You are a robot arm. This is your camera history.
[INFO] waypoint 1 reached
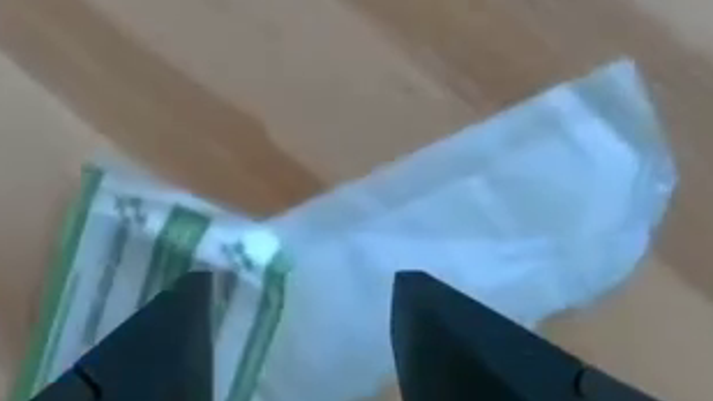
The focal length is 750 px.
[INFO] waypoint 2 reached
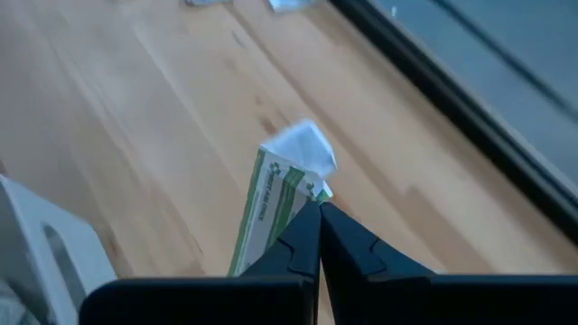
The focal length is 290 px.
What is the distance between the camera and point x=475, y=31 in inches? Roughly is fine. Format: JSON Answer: {"answer_in": 60}
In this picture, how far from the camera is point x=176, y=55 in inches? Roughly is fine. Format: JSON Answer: {"answer_in": 11}
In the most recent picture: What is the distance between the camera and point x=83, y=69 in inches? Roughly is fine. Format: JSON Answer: {"answer_in": 10}
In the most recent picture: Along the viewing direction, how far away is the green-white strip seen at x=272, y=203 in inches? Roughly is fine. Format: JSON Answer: {"answer_in": 5}
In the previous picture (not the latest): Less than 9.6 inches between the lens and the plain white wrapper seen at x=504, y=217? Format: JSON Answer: {"answer": true}
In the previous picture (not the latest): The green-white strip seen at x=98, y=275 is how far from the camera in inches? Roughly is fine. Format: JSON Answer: {"answer_in": 5}
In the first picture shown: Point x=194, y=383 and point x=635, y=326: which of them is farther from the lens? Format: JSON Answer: {"answer": "point x=635, y=326"}
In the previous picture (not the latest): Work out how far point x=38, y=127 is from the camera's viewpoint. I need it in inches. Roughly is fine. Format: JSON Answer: {"answer_in": 5}
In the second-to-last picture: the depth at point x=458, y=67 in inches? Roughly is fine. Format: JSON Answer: {"answer_in": 5}
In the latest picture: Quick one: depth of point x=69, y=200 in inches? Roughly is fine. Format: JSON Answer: {"answer_in": 8}
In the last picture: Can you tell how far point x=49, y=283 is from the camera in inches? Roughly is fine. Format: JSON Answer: {"answer_in": 5}
